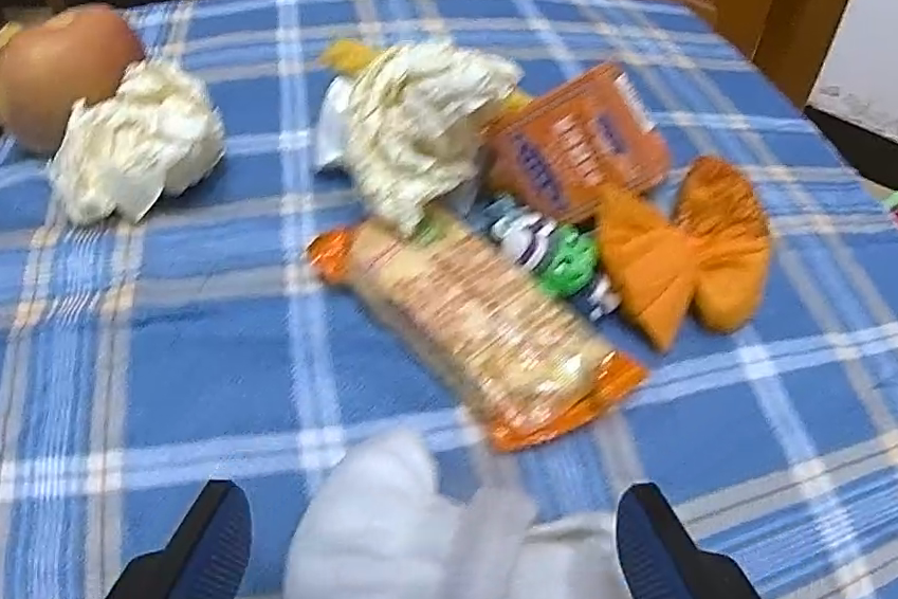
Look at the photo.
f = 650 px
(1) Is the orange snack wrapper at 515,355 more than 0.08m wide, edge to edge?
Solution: nope
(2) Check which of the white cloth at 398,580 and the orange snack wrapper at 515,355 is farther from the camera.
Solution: the orange snack wrapper
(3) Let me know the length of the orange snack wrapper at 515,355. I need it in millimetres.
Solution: 90mm
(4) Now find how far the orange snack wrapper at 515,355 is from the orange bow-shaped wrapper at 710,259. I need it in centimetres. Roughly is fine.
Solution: 8cm
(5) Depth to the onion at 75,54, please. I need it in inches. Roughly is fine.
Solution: 9in
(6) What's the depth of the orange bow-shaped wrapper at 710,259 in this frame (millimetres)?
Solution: 212mm
